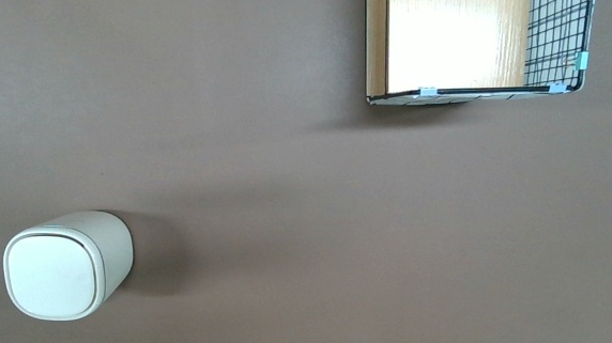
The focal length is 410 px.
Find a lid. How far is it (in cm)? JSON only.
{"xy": [51, 282], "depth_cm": 54.9}
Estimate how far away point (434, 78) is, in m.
0.456
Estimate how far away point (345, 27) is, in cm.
60.6
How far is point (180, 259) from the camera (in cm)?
68.5
